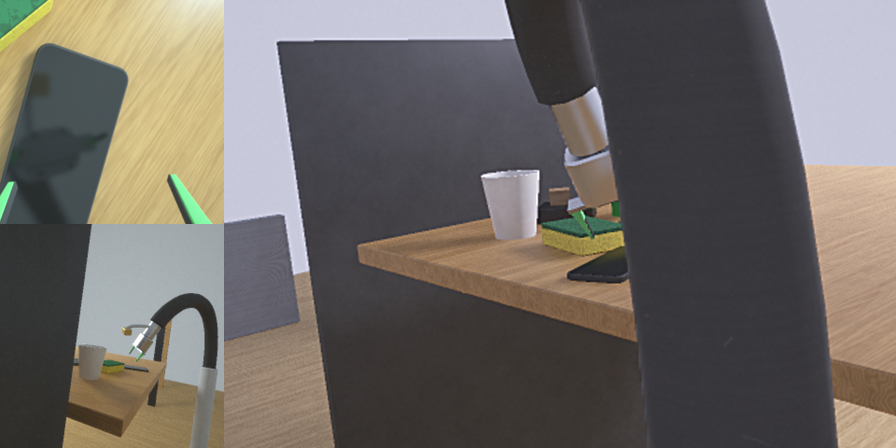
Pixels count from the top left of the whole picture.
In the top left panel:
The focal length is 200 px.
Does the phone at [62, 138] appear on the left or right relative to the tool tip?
Left.

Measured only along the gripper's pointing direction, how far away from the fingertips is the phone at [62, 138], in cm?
About 3.7 cm.

